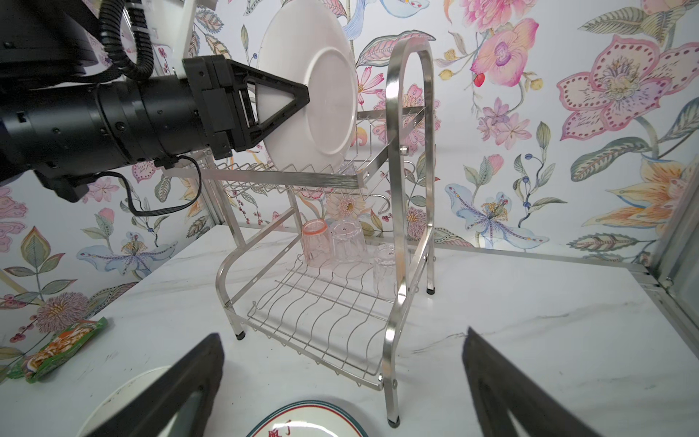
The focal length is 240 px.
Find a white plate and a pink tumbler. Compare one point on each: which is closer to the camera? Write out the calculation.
White plate: pixel (325, 98), depth ≈ 27.8 cm
Pink tumbler: pixel (316, 242), depth ≈ 51.6 cm
Comparison: 27.8 < 51.6
Closer to the camera: white plate
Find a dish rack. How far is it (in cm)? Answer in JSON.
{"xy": [397, 175], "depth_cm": 23.7}
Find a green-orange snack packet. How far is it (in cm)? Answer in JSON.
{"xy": [56, 351], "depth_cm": 48.4}
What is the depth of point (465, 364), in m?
0.095
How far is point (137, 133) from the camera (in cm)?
17.7
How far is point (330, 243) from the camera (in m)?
0.501
